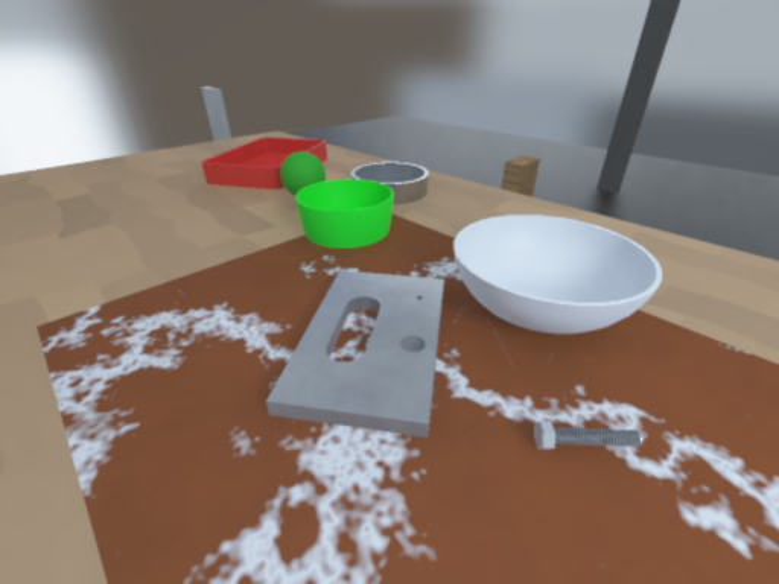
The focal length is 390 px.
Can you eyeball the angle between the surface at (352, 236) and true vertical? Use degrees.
Around 9°.

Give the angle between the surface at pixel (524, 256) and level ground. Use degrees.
Around 47°.

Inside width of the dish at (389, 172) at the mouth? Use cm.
Around 9 centimetres.

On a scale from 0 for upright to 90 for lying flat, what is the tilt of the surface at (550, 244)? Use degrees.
Around 30°.

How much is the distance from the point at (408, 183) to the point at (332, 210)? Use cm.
Around 15 centimetres.

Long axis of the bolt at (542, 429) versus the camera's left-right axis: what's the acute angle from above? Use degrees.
Around 3°.

